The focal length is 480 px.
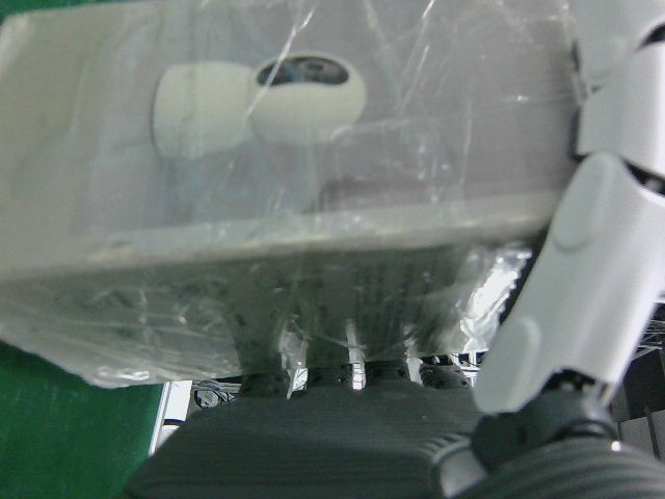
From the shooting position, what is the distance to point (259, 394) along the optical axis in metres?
0.133

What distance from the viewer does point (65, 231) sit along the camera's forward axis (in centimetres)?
8.1

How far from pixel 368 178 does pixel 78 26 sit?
7.5 cm

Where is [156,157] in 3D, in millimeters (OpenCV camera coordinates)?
(-32, -17, 86)

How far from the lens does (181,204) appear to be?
0.267ft

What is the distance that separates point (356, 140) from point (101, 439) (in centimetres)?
17.9

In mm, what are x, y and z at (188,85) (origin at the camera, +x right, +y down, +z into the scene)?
(-27, -32, 91)

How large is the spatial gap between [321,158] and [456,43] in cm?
3.4

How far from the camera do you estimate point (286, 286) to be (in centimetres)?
8.9

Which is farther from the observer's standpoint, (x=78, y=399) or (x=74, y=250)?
(x=78, y=399)

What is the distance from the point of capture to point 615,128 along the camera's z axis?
6.8 centimetres

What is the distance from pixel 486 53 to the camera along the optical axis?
0.087 metres

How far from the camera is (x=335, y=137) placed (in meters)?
0.083

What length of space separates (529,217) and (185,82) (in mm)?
67

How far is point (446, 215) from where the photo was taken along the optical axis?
76mm

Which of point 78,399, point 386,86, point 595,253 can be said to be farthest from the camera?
point 78,399

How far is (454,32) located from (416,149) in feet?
0.088

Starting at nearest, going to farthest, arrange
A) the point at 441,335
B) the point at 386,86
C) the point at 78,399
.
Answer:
the point at 386,86
the point at 441,335
the point at 78,399

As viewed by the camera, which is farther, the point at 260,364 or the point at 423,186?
the point at 260,364

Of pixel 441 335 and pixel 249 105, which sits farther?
pixel 441 335

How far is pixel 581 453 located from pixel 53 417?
6.62 inches

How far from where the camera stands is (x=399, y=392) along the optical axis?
94mm

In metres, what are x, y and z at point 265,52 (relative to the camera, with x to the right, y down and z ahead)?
(-0.013, -0.039, 0.093)
